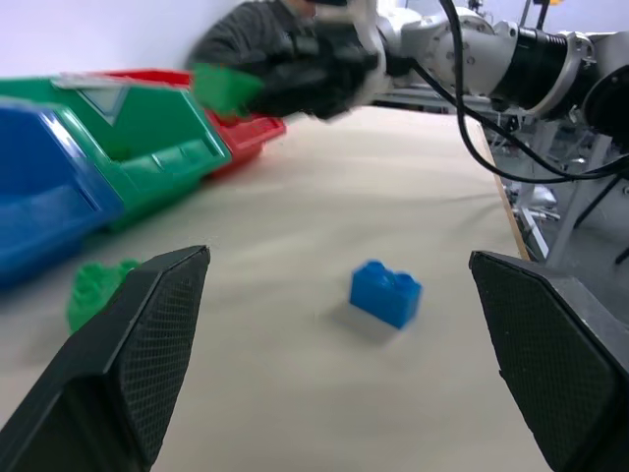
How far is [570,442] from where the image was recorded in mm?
63

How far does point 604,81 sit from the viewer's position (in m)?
0.276

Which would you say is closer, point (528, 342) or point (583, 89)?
point (528, 342)

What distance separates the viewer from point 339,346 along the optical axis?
17.4 cm

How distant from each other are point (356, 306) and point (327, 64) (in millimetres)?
161

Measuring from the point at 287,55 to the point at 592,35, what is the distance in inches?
9.39

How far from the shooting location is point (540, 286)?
0.072 meters

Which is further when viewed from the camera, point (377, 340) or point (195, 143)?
point (195, 143)

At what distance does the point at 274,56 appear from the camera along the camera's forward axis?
25.1cm

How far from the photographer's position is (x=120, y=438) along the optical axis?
0.200 ft

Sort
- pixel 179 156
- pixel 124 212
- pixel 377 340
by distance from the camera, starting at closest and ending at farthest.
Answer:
pixel 377 340
pixel 124 212
pixel 179 156

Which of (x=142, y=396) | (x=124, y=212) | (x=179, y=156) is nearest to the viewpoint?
(x=142, y=396)

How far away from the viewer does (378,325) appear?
189 mm

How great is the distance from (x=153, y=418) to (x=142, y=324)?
1.8 cm

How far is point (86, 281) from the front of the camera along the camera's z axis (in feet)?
0.551

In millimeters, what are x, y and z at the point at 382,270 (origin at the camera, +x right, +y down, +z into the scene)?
(35, 17, 192)

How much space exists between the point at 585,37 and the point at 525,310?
0.311 metres

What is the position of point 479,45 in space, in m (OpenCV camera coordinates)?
(0.125, -0.144, 0.286)

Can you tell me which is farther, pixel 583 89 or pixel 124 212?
pixel 583 89

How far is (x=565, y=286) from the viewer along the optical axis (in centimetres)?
7.1

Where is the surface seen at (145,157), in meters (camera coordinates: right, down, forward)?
(-0.109, -0.052, 0.252)

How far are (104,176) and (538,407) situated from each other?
0.229 m

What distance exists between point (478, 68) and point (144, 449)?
1.067 feet
